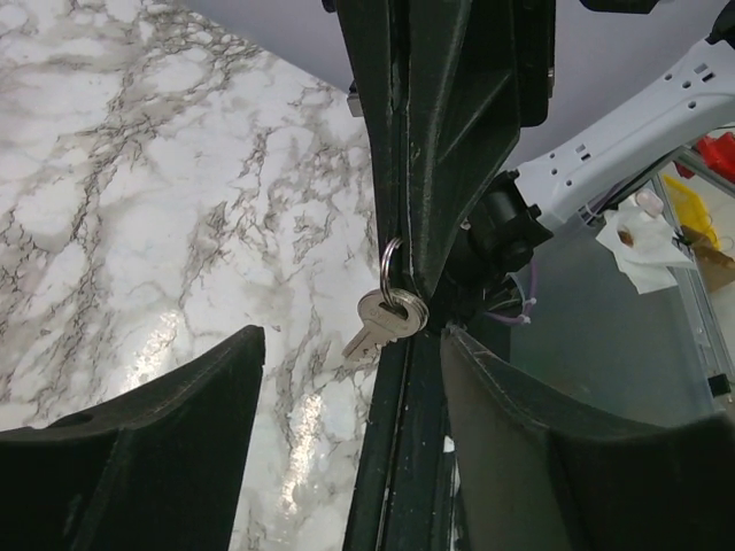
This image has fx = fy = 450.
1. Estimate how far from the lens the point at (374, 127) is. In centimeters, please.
12.4 centimeters
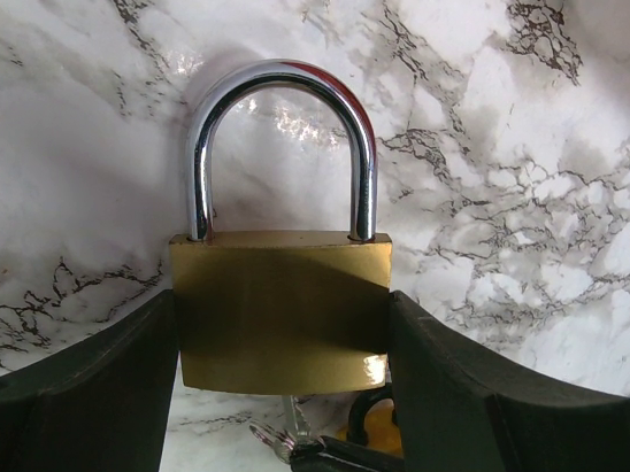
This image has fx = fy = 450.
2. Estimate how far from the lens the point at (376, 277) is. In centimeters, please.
13.6 centimeters
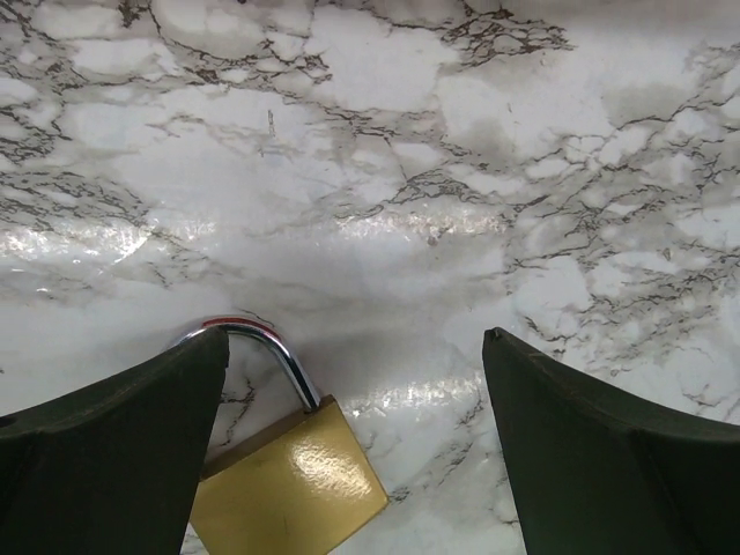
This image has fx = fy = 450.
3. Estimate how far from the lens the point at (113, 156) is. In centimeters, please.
16.1 centimeters
